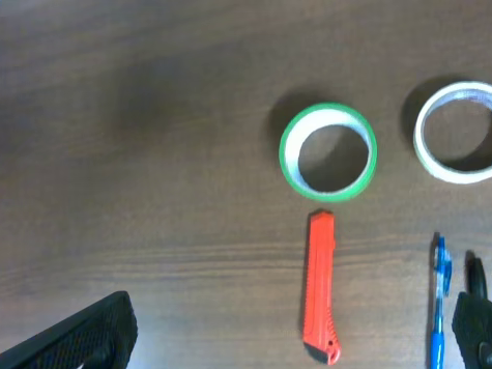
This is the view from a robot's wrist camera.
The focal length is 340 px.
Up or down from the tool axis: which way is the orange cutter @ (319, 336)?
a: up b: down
b
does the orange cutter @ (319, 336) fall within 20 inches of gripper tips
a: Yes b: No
a
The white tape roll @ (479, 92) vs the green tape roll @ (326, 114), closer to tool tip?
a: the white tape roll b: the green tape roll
b
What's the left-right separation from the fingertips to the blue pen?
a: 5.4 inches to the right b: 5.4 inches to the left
a
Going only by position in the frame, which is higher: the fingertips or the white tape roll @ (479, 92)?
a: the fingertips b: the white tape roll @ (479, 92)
b
